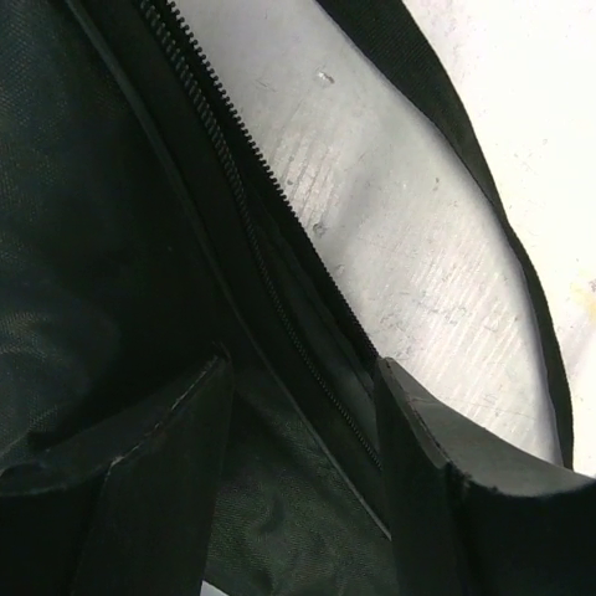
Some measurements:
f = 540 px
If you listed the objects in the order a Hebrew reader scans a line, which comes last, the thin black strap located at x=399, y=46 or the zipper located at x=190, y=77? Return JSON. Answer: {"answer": "the zipper"}
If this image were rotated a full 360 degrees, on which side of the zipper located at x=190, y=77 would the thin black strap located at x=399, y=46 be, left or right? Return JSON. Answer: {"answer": "right"}
